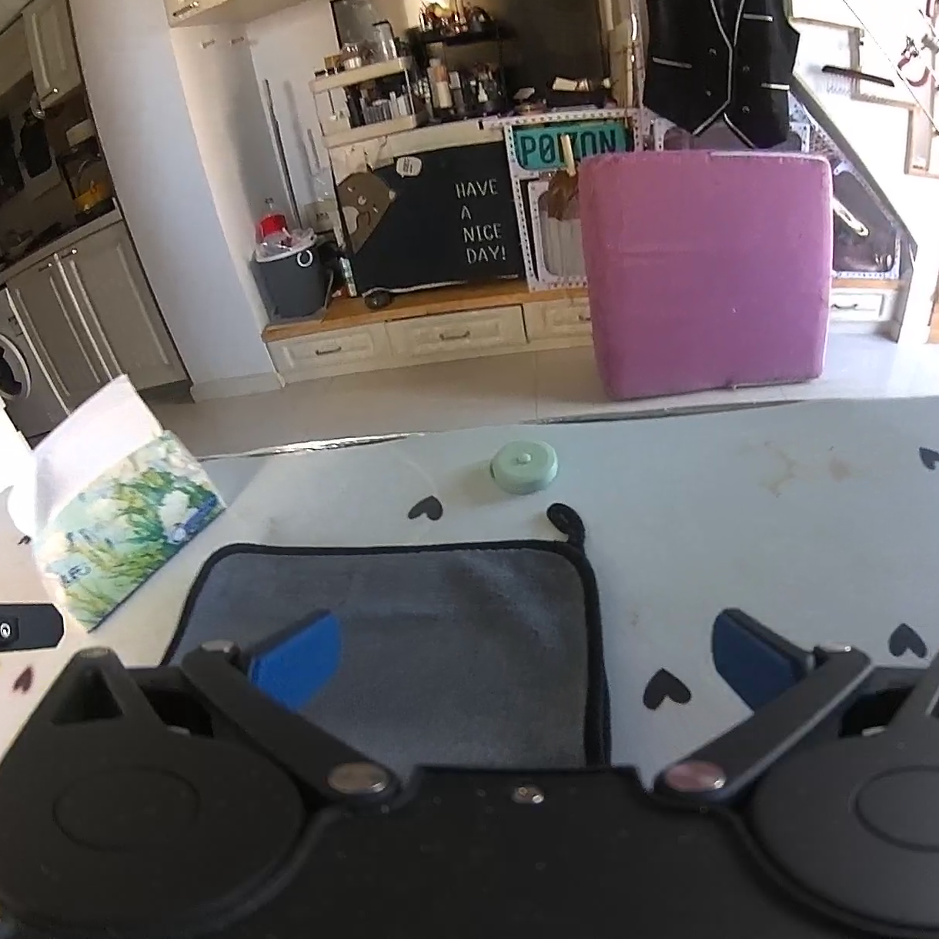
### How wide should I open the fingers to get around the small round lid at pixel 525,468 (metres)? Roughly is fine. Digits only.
0.05

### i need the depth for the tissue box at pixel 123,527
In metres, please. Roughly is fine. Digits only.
0.38

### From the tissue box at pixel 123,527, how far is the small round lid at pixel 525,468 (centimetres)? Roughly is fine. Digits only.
34

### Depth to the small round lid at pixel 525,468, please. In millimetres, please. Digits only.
441

